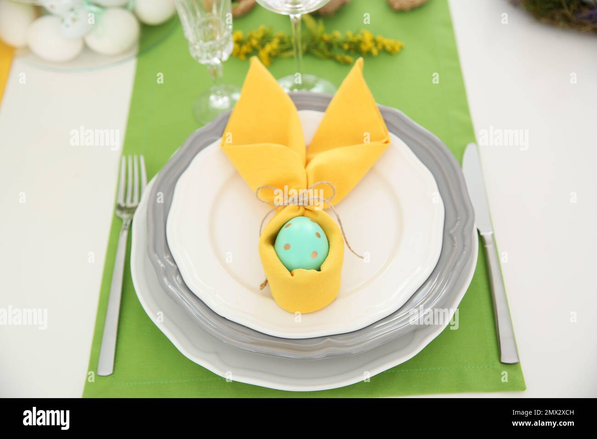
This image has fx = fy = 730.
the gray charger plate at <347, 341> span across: 25.8 cm
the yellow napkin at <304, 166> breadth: 11.4 cm
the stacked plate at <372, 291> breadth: 27.7 cm
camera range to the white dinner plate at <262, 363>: 56.3 cm
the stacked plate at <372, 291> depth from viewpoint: 57.7 cm
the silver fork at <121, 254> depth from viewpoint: 63.8 cm
